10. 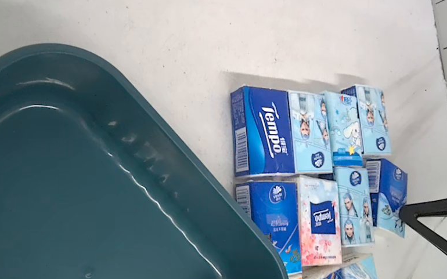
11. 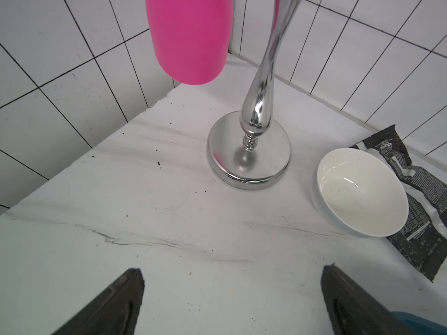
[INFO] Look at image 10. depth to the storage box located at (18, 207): 240mm.
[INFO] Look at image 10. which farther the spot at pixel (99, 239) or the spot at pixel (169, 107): The spot at pixel (169, 107).
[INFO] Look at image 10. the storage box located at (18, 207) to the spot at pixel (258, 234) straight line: 155mm.
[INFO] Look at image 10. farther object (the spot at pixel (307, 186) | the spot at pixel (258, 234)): The spot at pixel (307, 186).
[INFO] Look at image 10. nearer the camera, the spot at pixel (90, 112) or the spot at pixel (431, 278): The spot at pixel (90, 112).
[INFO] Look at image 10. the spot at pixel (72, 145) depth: 265mm.
